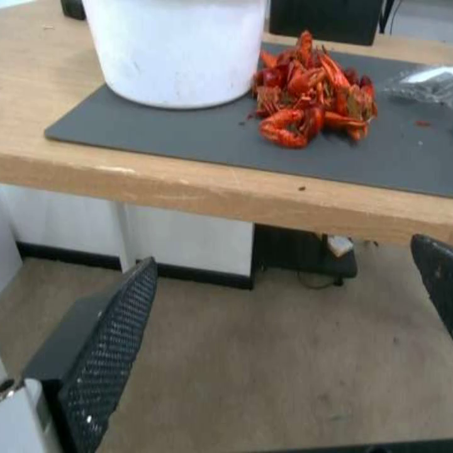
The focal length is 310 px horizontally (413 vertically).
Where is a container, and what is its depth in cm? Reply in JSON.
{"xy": [172, 54], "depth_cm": 29.4}
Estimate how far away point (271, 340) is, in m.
1.068
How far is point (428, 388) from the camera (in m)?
1.006
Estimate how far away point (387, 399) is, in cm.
96.5
